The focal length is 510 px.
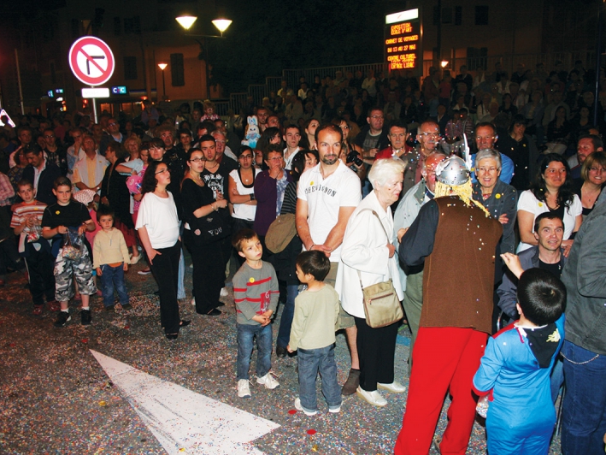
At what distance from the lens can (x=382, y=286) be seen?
3.91 metres

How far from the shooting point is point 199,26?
37071mm

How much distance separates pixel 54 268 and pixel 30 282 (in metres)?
0.58

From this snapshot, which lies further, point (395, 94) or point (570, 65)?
point (570, 65)

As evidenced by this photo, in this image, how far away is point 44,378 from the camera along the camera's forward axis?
4995mm

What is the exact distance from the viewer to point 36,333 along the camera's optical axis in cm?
606

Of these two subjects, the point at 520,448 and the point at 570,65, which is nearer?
the point at 520,448

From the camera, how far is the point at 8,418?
436cm

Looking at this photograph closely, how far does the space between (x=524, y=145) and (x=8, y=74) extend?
4965cm

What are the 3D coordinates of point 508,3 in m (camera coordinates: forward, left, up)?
(30.93, -12.52, 13.64)

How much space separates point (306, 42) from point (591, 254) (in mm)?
26572

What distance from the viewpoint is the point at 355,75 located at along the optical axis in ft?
62.0

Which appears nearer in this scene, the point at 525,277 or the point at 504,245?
the point at 525,277

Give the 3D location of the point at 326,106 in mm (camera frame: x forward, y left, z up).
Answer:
(16597, -752, 3931)

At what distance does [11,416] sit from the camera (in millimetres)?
4377

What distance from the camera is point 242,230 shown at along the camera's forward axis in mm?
4571

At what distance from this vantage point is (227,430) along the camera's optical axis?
4021 mm

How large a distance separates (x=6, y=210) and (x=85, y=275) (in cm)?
318

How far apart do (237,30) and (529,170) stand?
79.6 feet

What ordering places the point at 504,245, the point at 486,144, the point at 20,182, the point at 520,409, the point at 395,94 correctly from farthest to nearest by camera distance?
the point at 395,94, the point at 20,182, the point at 486,144, the point at 504,245, the point at 520,409

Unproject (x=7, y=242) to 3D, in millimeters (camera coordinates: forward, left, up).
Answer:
(8040, 4593, -232)

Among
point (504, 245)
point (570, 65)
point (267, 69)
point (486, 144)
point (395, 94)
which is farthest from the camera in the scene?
point (267, 69)

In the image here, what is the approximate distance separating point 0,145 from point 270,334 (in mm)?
11046
